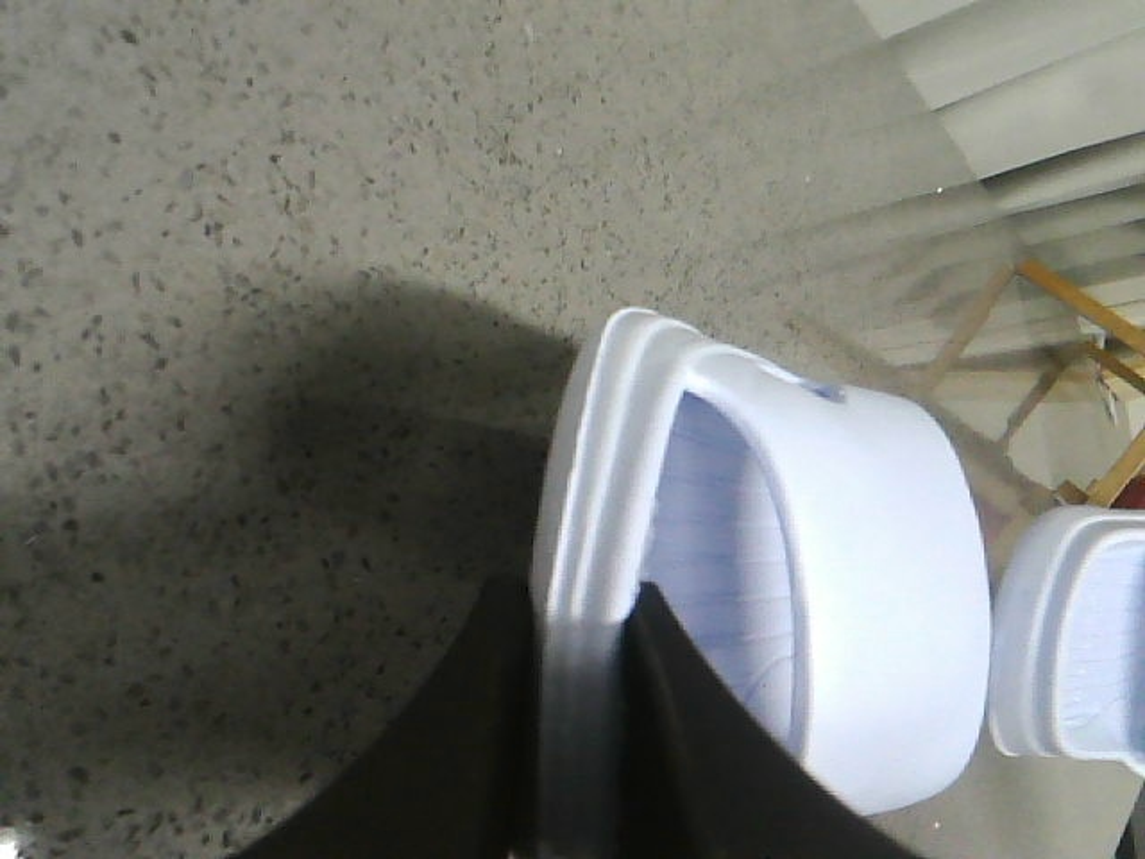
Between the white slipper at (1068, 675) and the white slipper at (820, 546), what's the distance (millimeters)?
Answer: 235 mm
